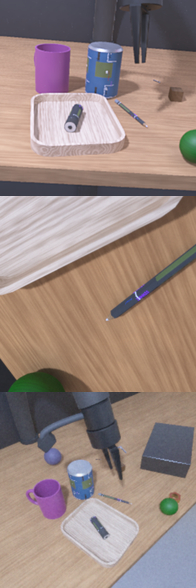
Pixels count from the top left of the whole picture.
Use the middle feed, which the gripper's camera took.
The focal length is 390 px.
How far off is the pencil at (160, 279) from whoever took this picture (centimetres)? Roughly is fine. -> Roughly 25 centimetres.
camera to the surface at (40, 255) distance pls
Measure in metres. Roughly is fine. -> The camera is 0.28 metres from the surface at (40, 255).
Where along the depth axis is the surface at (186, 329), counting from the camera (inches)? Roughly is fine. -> I'd estimate 11 inches.
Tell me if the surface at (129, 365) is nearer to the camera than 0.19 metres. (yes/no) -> No
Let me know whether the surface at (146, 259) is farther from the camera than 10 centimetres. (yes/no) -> Yes
